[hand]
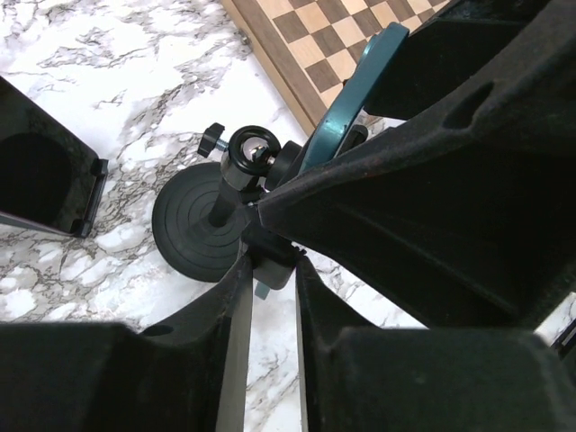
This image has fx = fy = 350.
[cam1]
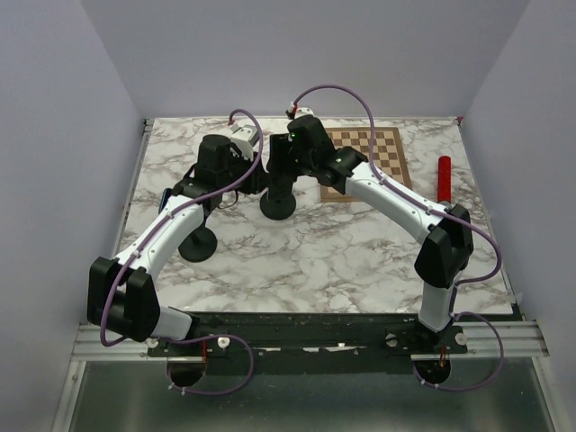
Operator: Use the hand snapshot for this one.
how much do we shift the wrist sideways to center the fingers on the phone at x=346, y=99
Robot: 2.2 cm right
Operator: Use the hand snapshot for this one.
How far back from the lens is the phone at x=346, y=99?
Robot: ~10.0 cm
